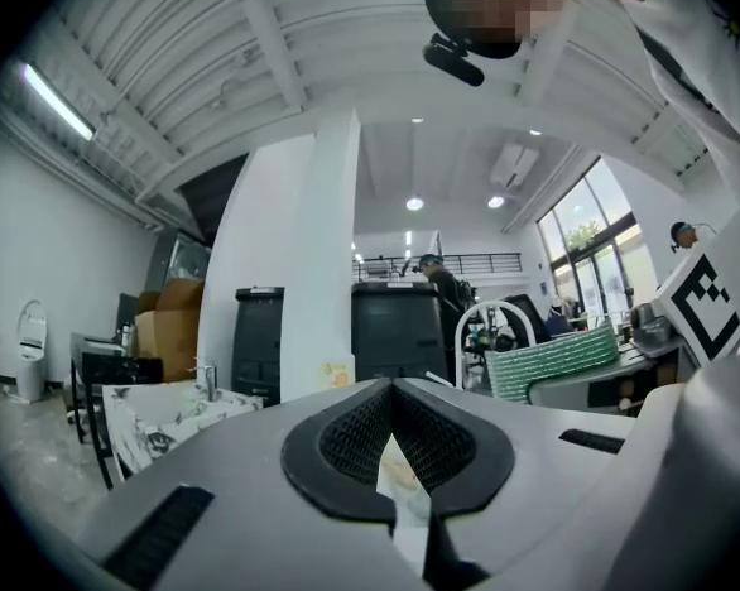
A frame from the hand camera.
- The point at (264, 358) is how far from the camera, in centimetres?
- 97.4 centimetres.
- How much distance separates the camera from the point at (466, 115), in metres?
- 1.042 metres.
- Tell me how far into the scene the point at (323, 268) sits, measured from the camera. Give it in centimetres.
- 69.0 centimetres.
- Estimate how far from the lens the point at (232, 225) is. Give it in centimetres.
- 122.2 centimetres.
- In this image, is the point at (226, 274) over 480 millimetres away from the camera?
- Yes.
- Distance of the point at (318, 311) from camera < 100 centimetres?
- Yes.
